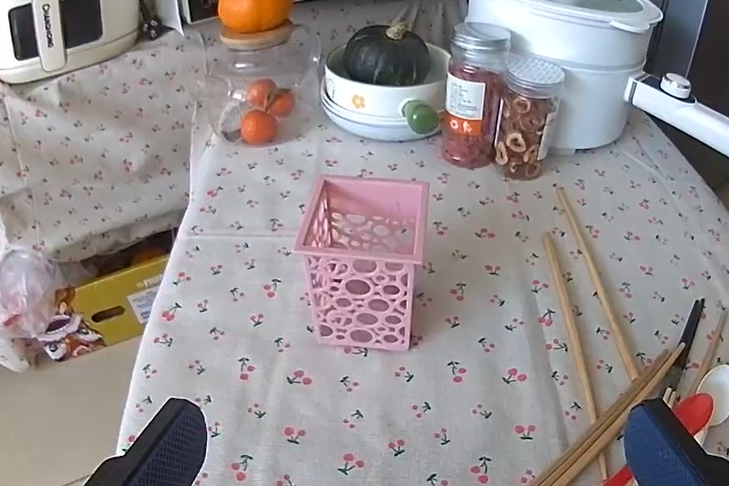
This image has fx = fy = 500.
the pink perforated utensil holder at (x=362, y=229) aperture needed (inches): 2.8
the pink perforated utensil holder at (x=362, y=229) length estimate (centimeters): 12.0
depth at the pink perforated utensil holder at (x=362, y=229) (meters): 0.368
